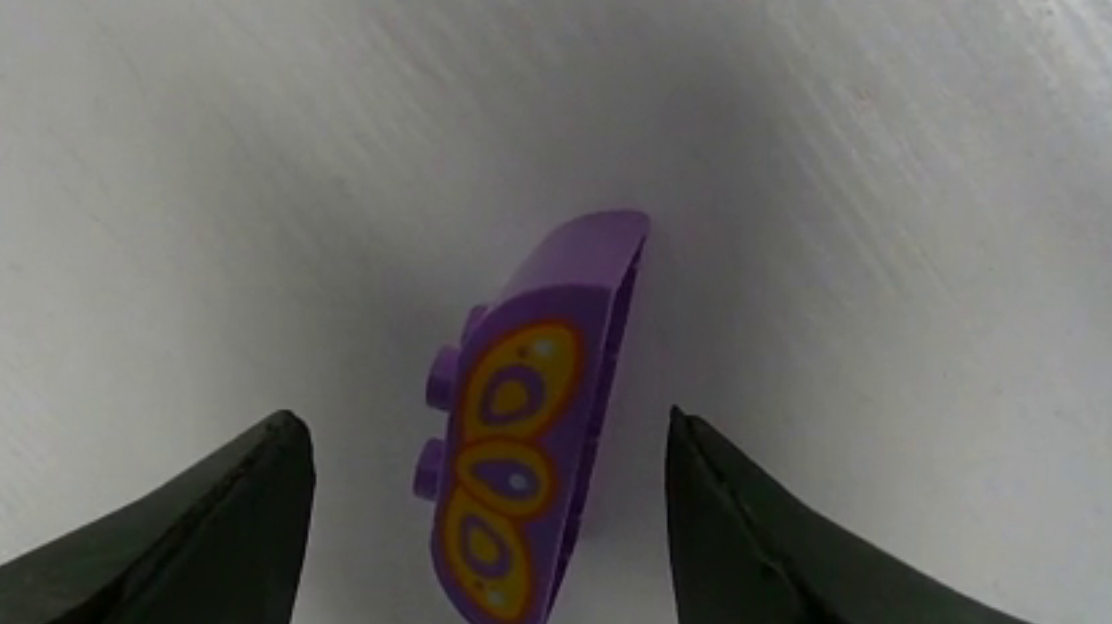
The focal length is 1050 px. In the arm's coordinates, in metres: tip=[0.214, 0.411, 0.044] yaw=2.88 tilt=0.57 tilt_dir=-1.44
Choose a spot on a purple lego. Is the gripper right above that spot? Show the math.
Purple lego: pixel (526, 432)
Where the gripper would land: (486, 440)
Gap right in the picture ≈ 0.007 m
Gap up in the picture ≈ 0.005 m
Picture right, in the arm's axes = (cos(yaw), sin(yaw)) = (cos(2.88), sin(2.88)) = (-0.966, 0.259)
Picture up, in the arm's axes = (-sin(yaw), cos(yaw)) = (-0.259, -0.966)
Move = gap right * picture right + gap up * picture up = 0.007 * (-0.966, 0.259) + 0.005 * (-0.259, -0.966) = (-0.008, -0.003) m
Target = tip + move = (0.214, 0.411) + (-0.008, -0.003) = (0.206, 0.408) m
Length of the move = sqrt((-0.008)^2 + (-0.003)^2) = 0.009 m
Lined up (within 0.02 m)? 0.009 < 0.02, so yes
